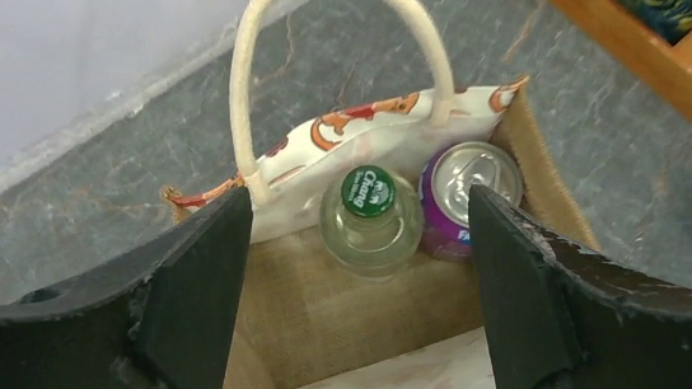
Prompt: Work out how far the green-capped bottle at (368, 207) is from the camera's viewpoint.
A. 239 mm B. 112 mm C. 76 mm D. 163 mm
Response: A

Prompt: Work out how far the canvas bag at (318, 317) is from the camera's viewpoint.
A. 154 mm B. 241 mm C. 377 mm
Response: C

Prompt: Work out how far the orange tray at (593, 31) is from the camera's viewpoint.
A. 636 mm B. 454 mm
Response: B

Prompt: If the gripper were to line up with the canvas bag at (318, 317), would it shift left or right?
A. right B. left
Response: B

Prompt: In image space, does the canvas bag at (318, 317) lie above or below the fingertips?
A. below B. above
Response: A

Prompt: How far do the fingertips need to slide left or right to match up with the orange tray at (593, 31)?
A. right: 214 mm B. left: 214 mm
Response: A

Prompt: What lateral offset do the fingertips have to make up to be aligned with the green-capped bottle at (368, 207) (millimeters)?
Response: Right: 4 mm

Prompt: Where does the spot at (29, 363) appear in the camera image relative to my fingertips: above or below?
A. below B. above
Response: A

